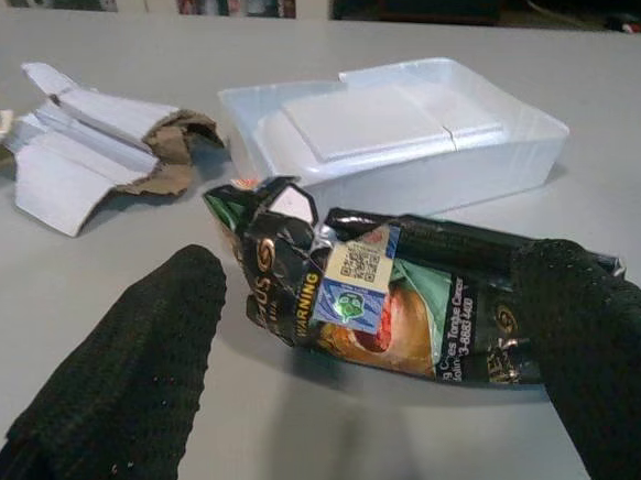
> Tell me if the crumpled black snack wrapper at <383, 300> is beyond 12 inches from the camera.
Nope.
